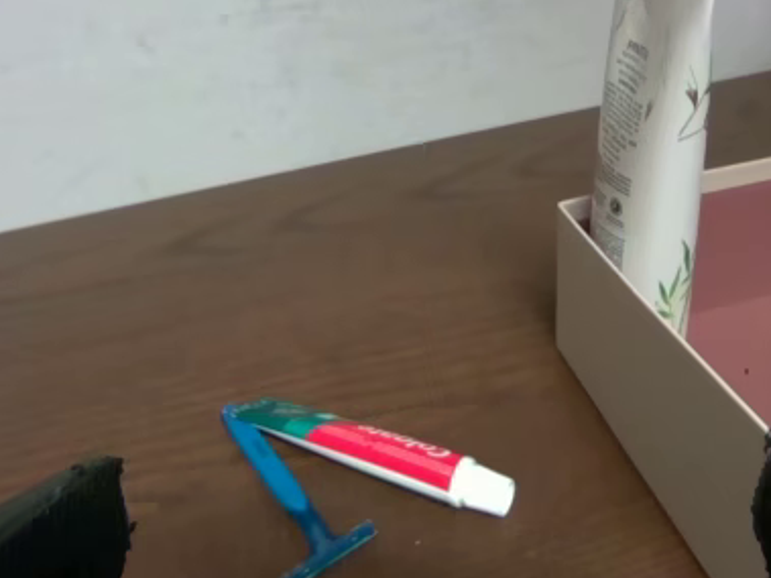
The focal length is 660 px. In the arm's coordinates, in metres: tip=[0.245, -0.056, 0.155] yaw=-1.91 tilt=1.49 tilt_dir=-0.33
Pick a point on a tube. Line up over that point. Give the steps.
Tube: pixel (393, 456)
Spot straight below the gripper: below the image
Offset right in the image ~ -0.027 m
Offset up in the image ~ 0.141 m
Image right, in the arm's axes = (cos(yaw), sin(yaw)) = (cos(-1.91), sin(-1.91)) = (-0.333, -0.943)
Image up, in the arm's axes = (-sin(yaw), cos(yaw)) = (0.943, -0.333)
Move = offset right * image right + offset up * image up = -0.027 * (-0.333, -0.943) + 0.141 * (0.943, -0.333) = (0.142, -0.021) m
New position = tip + move = (0.245, -0.056) + (0.142, -0.021) = (0.387, -0.077) m
Length of the move = sqrt(0.142**2 + (-0.021)**2) = 0.144 m
Already lined up (within 0.02 m)? 0.144 >= 0.02, so no
